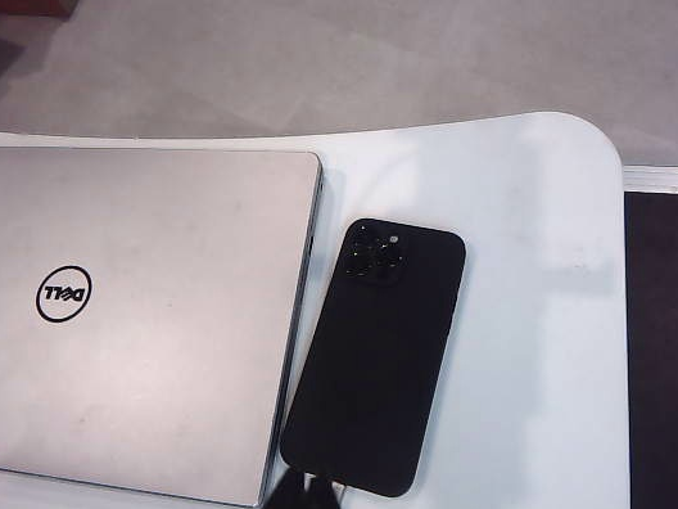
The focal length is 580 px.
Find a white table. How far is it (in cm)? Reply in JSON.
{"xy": [530, 345], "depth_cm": 34.9}
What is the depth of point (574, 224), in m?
0.372
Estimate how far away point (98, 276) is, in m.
0.397
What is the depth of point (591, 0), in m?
1.281
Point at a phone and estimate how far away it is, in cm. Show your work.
Pixel: (376, 350)
Edge pixels: (341, 484), (407, 225)
Size in pixels = √((407 − 341)² + (484 − 225)²) = 267 px
Actual size ≈ 16.4 cm
Depth = focal length × actual size / size in pixels = 580 × 16.4 / 267 = 35.6 cm
